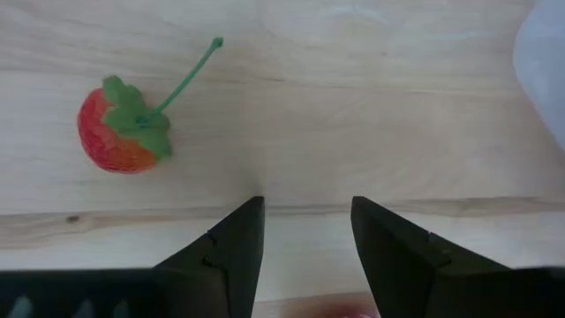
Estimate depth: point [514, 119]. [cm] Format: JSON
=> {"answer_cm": 12.7}
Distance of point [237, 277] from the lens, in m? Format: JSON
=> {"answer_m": 0.068}
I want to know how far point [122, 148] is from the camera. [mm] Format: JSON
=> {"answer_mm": 92}
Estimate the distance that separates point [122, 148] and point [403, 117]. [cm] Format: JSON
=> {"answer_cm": 10.5}
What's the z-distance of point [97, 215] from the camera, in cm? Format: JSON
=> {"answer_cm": 10.5}
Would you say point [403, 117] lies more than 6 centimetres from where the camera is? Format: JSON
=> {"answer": true}
